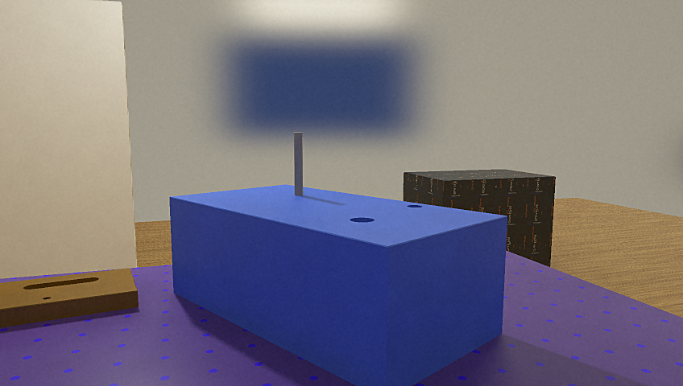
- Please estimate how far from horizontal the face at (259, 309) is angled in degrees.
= 90
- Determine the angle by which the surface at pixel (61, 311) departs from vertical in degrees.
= 0
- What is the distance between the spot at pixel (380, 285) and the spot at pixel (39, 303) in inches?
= 9.1
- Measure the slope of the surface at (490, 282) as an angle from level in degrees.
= 90
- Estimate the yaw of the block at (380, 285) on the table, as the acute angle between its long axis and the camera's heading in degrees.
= 44
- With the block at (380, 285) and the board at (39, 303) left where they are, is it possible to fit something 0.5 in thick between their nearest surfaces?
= Yes.
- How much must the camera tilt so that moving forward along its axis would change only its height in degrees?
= 82
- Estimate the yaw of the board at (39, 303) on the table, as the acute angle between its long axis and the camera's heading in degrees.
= 63
